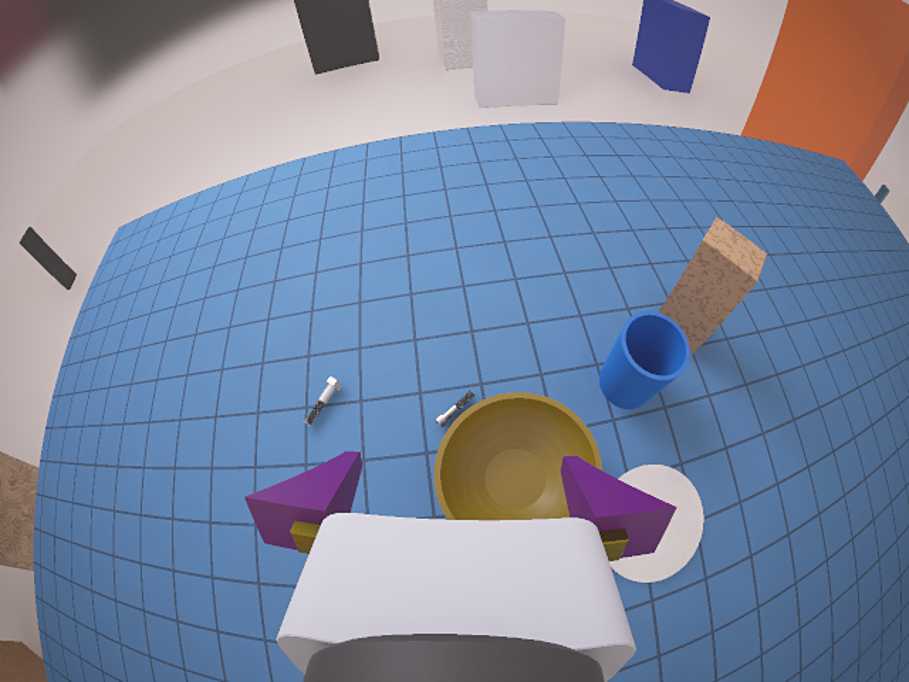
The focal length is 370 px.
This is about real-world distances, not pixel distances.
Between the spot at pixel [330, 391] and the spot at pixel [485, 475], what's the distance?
Roughly 136 millimetres
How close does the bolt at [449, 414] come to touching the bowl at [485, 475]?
Roughly 22 millimetres
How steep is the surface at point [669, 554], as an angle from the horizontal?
Roughly 0 deg
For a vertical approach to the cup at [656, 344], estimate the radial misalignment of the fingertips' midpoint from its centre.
Roughly 151 millimetres
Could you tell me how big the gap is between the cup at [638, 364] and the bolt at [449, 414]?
Roughly 100 millimetres
